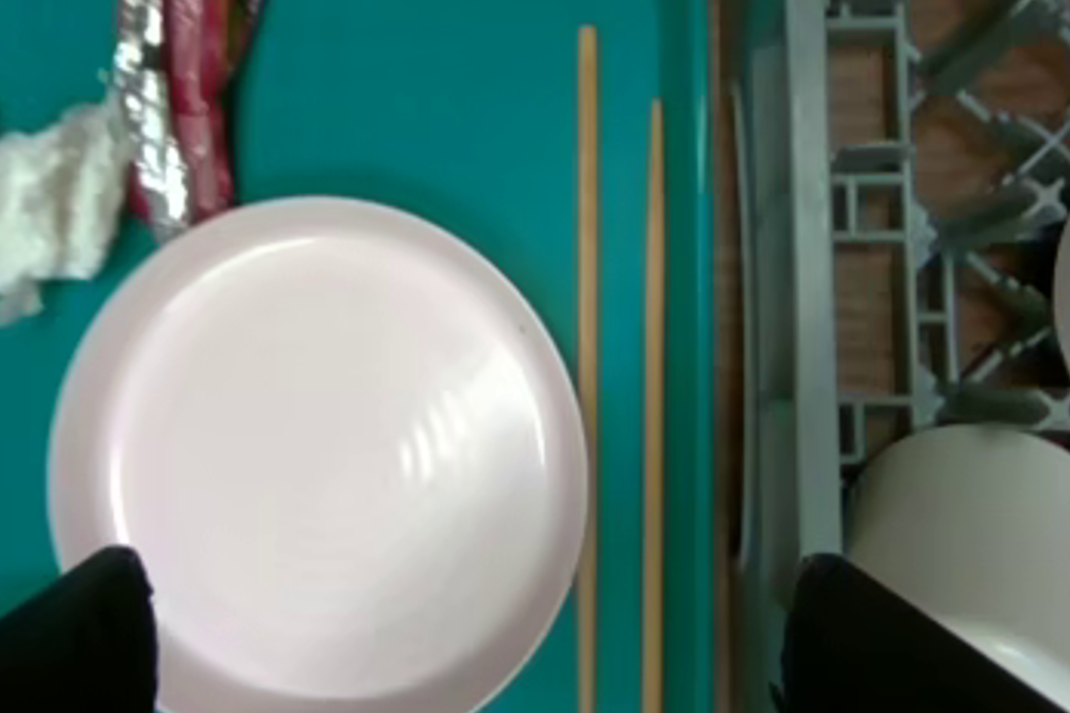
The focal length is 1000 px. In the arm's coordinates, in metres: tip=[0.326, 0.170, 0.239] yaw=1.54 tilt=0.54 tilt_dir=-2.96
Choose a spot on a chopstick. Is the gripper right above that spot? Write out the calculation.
Chopstick: at (585, 35)
Going straight down, the gripper lands at: (558, 430)
Offset right in the image ≈ 0.010 m
Offset up in the image ≈ 0.137 m
Image right, in the arm's axes = (cos(yaw), sin(yaw)) = (cos(1.54), sin(1.54)) = (0.031, 1.000)
Image up, in the arm's axes = (-sin(yaw), cos(yaw)) = (-1.000, 0.031)
Move = offset right · image right + offset up · image up = 0.010 · (0.031, 1.000) + 0.137 · (-1.000, 0.031) = (-0.137, 0.014) m
New position = tip + move = (0.326, 0.170) + (-0.137, 0.014) = (0.189, 0.184) m
Length of the move = √((-0.137)² + 0.014²) = 0.138 m
Lined up (within 0.02 m)? 0.138 ≥ 0.02, so no
